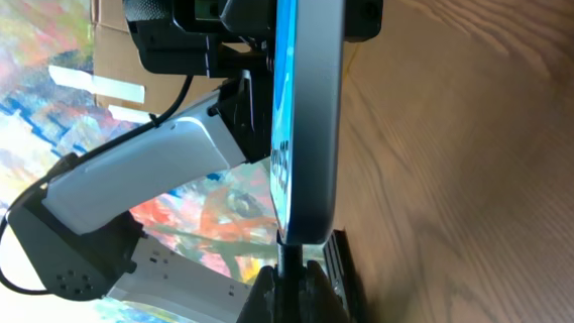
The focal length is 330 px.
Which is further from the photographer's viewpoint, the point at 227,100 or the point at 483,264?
the point at 483,264

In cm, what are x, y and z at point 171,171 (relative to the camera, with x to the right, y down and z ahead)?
(-10.0, 0.8, 28.1)

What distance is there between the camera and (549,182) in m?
0.276

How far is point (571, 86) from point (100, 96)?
0.916 meters

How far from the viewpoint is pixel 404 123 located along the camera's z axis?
0.513m

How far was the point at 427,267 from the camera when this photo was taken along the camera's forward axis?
0.393 meters

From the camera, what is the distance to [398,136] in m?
0.517

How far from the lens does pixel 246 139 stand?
0.846 ft

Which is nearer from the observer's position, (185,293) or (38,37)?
(185,293)

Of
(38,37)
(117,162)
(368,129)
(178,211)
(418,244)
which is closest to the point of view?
(117,162)

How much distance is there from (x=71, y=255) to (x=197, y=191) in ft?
2.453

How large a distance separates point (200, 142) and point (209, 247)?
3.251 ft

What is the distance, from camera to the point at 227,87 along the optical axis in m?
0.267

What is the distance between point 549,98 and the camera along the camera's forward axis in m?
0.294

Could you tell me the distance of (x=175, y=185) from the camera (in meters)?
0.288

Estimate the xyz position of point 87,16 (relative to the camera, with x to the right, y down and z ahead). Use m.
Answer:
(-0.457, -0.331, 0.736)

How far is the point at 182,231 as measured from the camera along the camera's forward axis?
1130 millimetres

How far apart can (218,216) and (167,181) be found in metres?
0.843

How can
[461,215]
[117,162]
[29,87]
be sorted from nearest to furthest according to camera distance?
[117,162] → [461,215] → [29,87]

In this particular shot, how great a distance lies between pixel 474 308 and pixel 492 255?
0.055 m

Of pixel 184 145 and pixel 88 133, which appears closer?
pixel 184 145

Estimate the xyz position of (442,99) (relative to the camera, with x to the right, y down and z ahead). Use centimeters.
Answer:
(20.5, -8.2, 43.7)

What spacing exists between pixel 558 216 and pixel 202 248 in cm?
109.0
